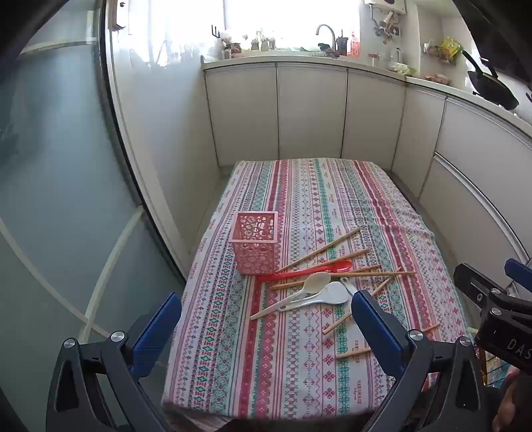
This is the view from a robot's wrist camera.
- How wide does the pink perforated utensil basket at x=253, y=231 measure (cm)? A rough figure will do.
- About 7 cm.
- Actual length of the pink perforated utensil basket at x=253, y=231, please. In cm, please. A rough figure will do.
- About 12 cm.
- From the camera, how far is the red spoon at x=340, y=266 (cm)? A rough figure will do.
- About 39 cm.
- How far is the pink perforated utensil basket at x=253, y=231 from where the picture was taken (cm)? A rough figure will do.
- About 40 cm.
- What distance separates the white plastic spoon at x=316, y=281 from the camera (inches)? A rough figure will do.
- About 14 in.
